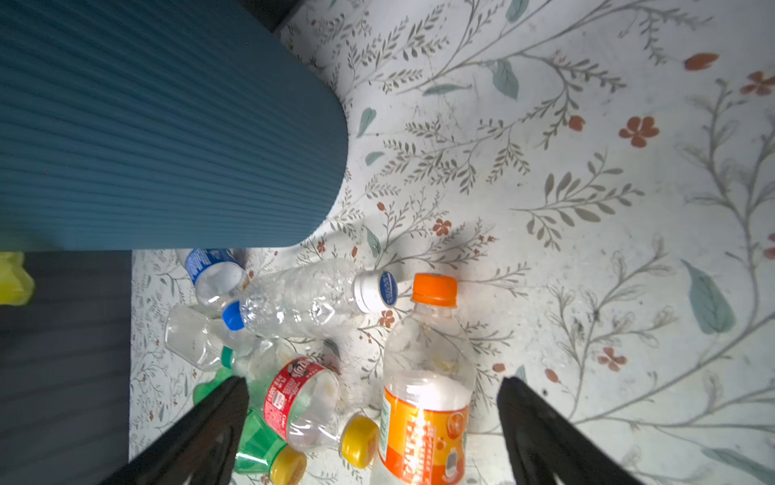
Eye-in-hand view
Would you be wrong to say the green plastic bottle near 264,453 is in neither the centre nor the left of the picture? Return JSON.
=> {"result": "yes"}
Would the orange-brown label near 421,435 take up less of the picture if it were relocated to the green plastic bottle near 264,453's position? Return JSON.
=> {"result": "yes"}
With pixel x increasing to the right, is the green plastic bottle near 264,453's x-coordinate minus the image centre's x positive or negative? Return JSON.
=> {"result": "negative"}
